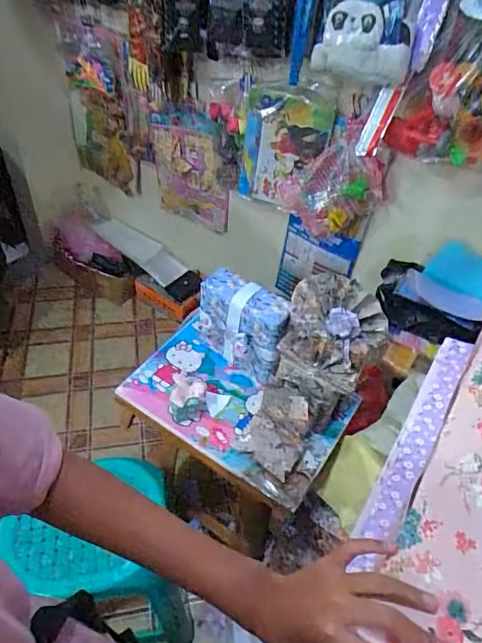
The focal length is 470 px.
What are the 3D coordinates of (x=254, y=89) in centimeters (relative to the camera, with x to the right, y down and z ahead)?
(3.4, -58.5, 117.9)

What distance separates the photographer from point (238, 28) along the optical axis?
1049mm

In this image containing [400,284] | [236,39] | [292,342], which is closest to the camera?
[292,342]

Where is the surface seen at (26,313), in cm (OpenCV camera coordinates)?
(-84.2, -3.3, 183.7)

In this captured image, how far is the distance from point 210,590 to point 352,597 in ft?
0.382

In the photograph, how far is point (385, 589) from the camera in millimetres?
346

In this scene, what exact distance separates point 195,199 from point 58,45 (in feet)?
1.961

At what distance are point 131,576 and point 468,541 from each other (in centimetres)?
66.6

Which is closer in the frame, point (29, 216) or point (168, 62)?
point (168, 62)

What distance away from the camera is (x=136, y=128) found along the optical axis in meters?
1.468

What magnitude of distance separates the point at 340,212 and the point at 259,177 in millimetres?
267

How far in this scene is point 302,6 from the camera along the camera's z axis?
1.037 metres

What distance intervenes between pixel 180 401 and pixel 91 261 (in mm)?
1008

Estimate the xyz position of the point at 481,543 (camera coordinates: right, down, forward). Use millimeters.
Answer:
(193, 178, 375)

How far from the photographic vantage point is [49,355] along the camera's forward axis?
1.763m

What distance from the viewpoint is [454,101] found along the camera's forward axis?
898 millimetres

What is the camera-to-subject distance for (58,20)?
131.9cm

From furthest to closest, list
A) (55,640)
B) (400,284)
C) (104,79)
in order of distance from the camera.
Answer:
1. (104,79)
2. (400,284)
3. (55,640)

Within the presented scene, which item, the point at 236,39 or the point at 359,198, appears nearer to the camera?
the point at 236,39

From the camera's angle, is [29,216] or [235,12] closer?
[235,12]

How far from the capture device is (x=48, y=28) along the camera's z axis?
1.351 meters

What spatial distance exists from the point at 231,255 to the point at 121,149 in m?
0.524

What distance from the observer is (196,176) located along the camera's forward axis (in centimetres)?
151.2
